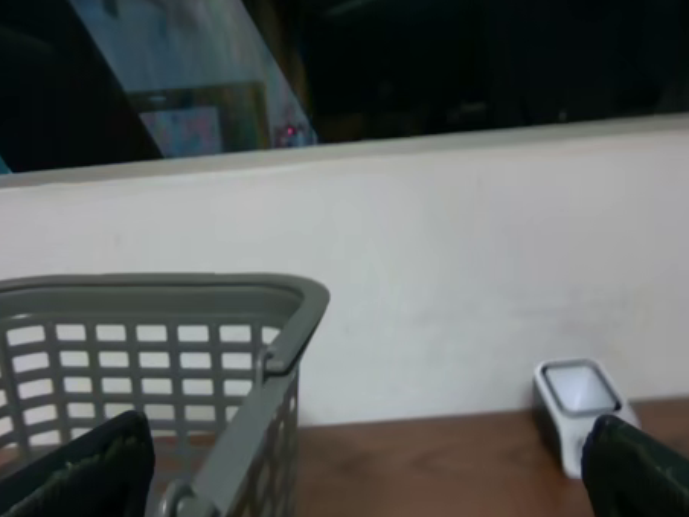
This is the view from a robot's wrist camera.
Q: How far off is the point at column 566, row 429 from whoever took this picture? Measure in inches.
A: 20.4
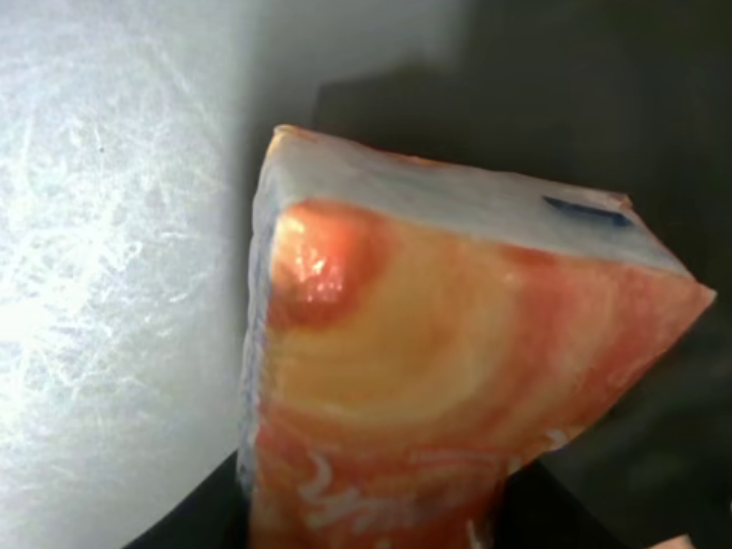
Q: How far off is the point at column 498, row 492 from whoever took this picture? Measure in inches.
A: 2.7
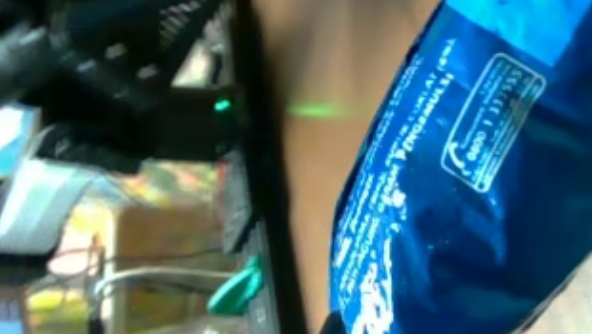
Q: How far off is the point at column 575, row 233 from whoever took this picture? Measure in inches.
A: 2.7
